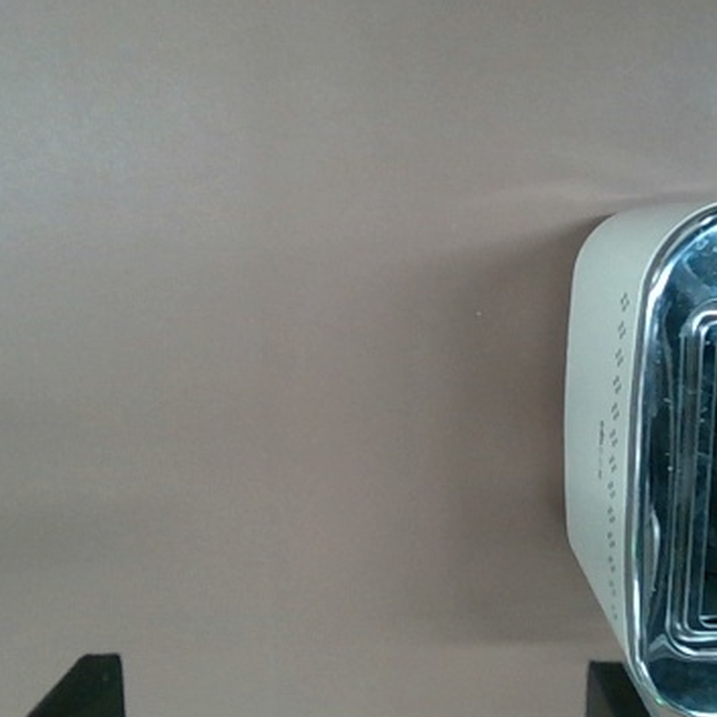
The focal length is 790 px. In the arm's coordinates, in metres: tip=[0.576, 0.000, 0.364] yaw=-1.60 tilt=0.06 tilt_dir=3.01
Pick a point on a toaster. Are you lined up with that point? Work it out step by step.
Toaster: pixel (612, 451)
Spot straight below the gripper: (395, 383)
Offset right in the image ≈ 0.108 m
Offset up in the image ≈ -0.010 m
Image right, in the arm's axes = (cos(yaw), sin(yaw)) = (cos(-1.60), sin(-1.60)) = (-0.029, -1.000)
Image up, in the arm's axes = (-sin(yaw), cos(yaw)) = (1.000, -0.029)
Move = offset right · image right + offset up · image up = 0.108 · (-0.029, -1.000) + (-0.010) · (1.000, -0.029) = (-0.013, -0.108) m
New position = tip + move = (0.576, 0.000) + (-0.013, -0.108) = (0.563, -0.108) m
Distance to move = √((-0.013)² + (-0.108)²) = 0.109 m
Lined up (within 0.02 m)? 0.109 ≥ 0.02, so no
